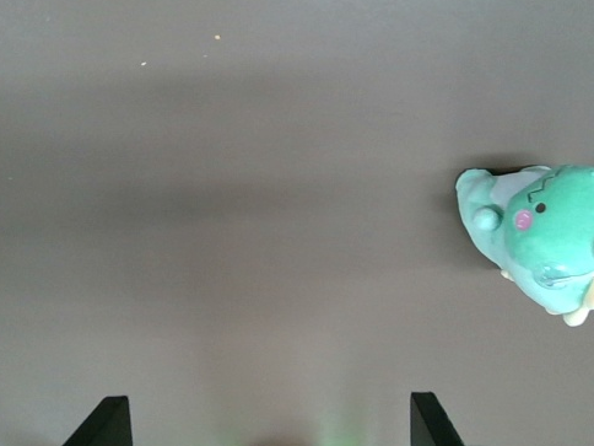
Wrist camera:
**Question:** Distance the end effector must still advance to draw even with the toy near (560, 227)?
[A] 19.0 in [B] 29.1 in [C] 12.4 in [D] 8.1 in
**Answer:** D

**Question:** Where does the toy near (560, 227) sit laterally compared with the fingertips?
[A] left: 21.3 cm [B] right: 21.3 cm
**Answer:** B

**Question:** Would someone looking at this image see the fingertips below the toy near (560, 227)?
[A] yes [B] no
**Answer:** A

